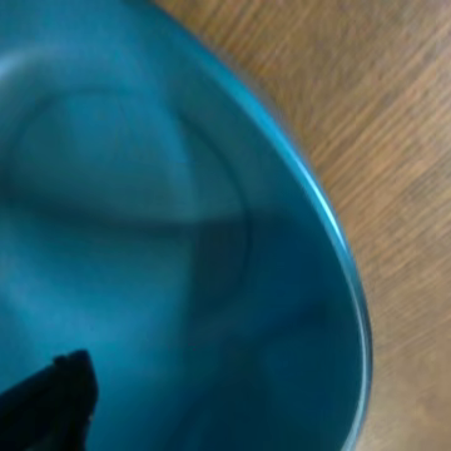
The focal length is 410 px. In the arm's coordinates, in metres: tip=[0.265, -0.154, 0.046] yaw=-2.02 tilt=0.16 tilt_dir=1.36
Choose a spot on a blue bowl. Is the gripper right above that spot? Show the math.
Blue bowl: pixel (107, 223)
Going straight down, the gripper lands at: (293, 270)
Offset right in the picture ≈ -0.070 m
Offset up in the picture ≈ 0.006 m
Picture right, in the arm's axes = (cos(yaw), sin(yaw)) = (cos(-2.02), sin(-2.02)) = (-0.434, -0.901)
Picture up, in the arm's axes = (-sin(yaw), cos(yaw)) = (0.901, -0.434)
Move = offset right × picture right + offset up × picture up = -0.070 × (-0.434, -0.901) + 0.006 × (0.901, -0.434) = (0.036, 0.060) m
New position = tip + move = (0.265, -0.154) + (0.036, 0.060) = (0.301, -0.094) m
Length of the move = √(0.036² + 0.060²) = 0.070 m
Lined up (within 0.02 m)? 0.070 ≥ 0.02, so no
